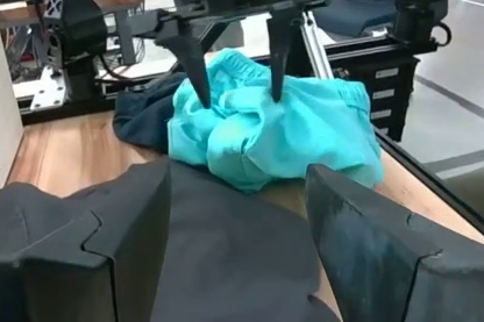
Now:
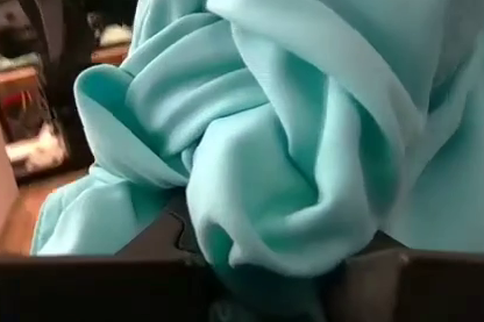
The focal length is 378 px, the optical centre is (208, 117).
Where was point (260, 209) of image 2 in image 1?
moved
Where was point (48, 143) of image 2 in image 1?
[48, 84]
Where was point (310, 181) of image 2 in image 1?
moved
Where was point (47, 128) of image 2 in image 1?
[47, 70]
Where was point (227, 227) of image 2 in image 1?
moved
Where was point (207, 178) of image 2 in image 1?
moved
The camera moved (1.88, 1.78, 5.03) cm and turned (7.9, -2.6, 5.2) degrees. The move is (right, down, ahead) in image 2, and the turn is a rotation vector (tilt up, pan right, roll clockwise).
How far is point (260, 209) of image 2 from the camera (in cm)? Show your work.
Match in image 1: it moved, so can't triangulate
Depth by eye ≈ 7.2 cm
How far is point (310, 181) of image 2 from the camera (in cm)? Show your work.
Match in image 1: it moved, so can't triangulate
Depth by eye ≈ 7.5 cm
